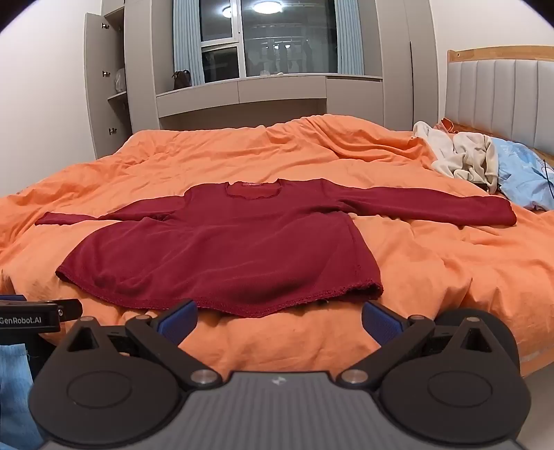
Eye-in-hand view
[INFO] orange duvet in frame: Y
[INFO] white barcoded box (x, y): no white barcoded box visible
